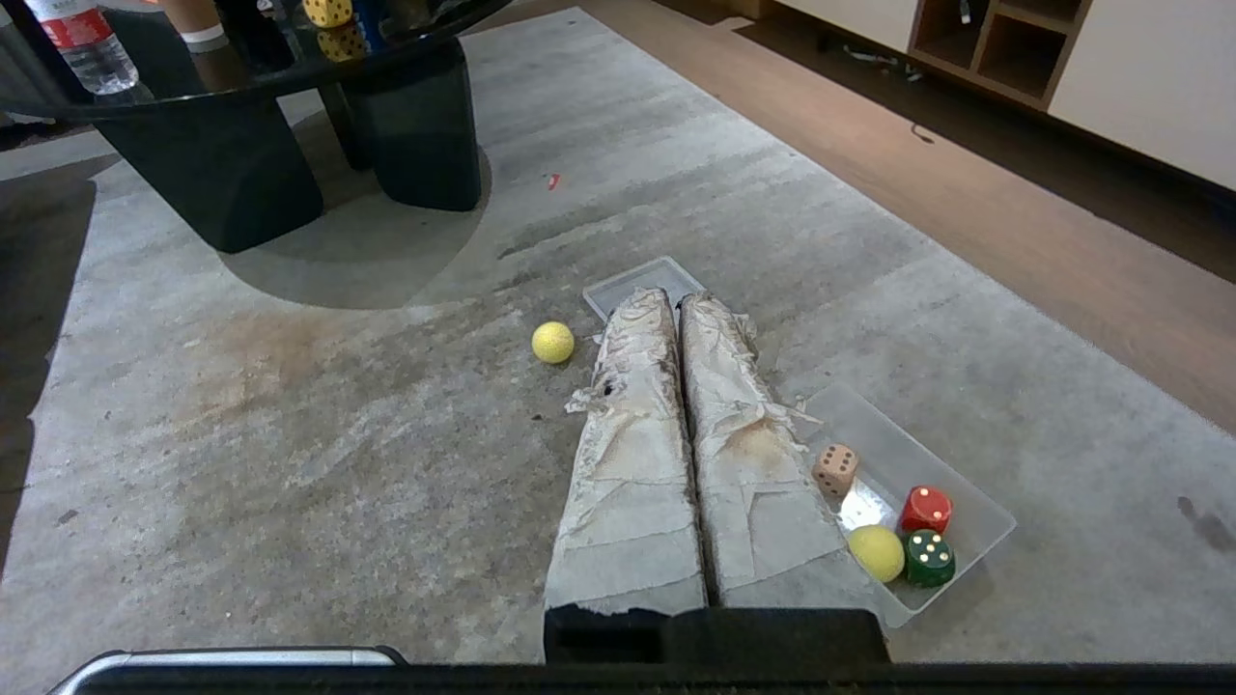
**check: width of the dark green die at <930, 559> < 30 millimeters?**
no

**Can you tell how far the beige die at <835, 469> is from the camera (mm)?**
768

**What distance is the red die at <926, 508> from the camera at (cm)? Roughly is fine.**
72

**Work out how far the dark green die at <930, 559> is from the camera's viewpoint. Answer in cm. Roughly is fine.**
68

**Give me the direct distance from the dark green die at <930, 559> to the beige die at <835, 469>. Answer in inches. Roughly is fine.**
6

